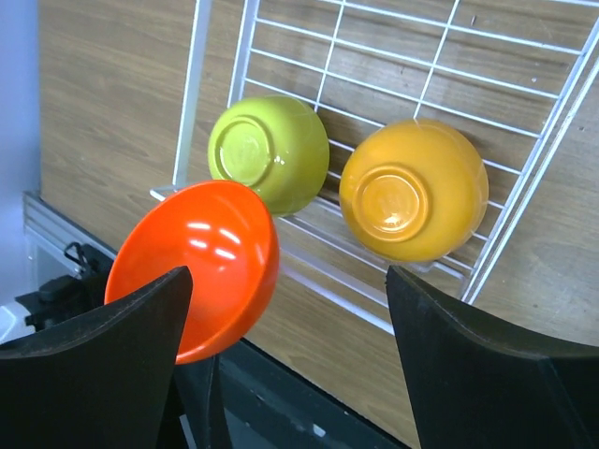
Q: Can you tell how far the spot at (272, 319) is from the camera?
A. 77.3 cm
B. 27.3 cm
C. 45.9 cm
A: C
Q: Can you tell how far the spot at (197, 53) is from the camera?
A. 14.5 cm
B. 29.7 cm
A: B
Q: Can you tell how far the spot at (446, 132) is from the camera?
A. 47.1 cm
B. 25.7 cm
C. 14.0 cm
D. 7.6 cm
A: B
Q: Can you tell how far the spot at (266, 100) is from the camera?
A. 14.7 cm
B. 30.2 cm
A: B
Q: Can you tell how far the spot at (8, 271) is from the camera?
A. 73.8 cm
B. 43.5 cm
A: A
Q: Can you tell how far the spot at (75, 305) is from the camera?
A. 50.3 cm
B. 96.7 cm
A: A
